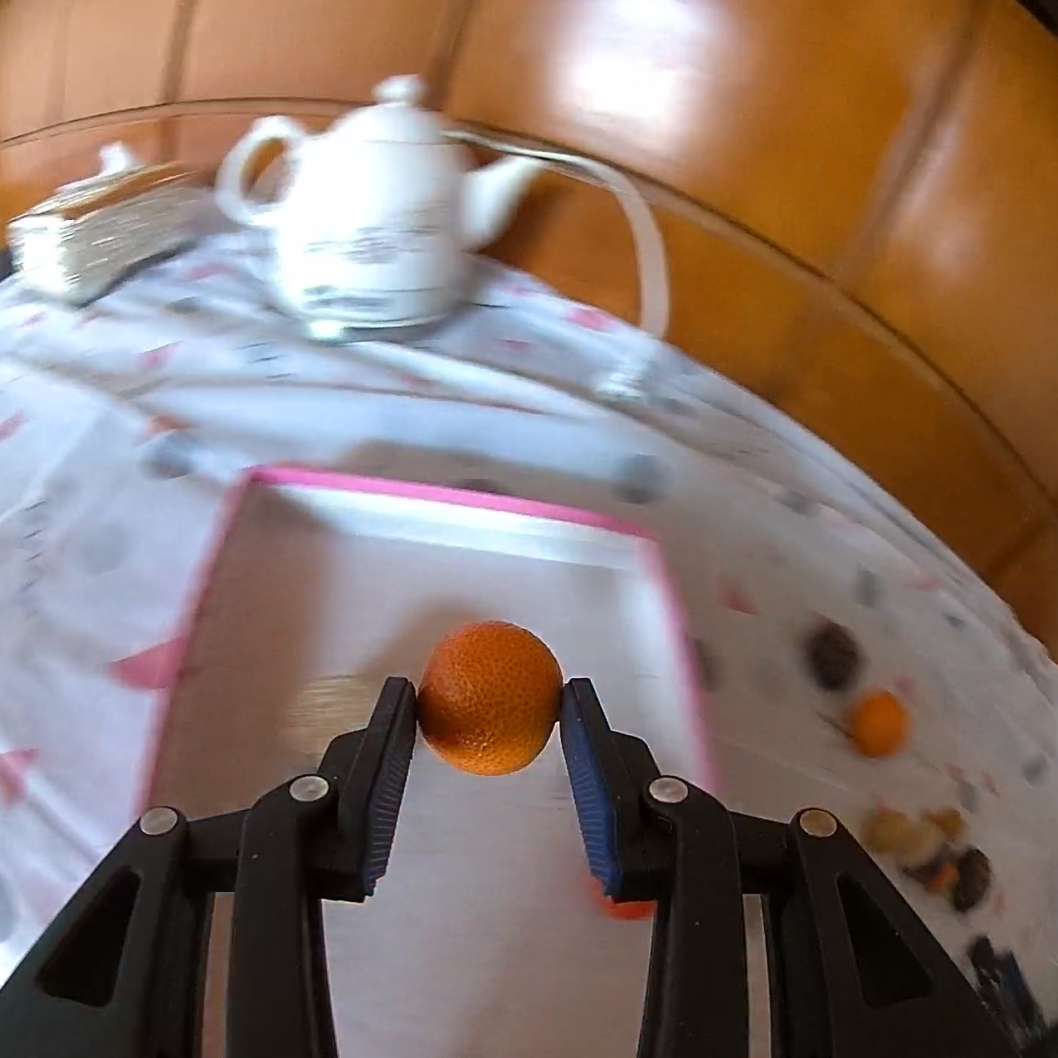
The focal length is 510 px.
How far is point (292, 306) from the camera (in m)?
0.31
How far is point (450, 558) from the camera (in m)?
0.22
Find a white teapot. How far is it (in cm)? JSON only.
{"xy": [381, 216], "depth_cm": 26.0}
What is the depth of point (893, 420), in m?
0.35
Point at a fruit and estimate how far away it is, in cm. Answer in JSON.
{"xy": [487, 699], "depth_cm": 10.5}
